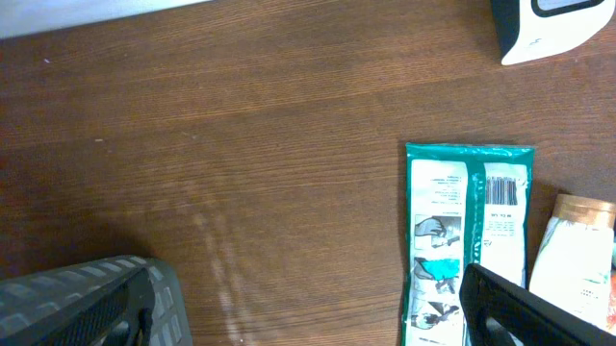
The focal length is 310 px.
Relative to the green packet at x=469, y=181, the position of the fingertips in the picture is lower.
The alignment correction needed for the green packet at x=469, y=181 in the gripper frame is 0.178 m to the right and 0.087 m down.
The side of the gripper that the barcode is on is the right.
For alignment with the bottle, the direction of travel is right.
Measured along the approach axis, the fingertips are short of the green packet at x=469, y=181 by 0.236 m.
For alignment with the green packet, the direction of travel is right.
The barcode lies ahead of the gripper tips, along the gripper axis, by 0.231 m.
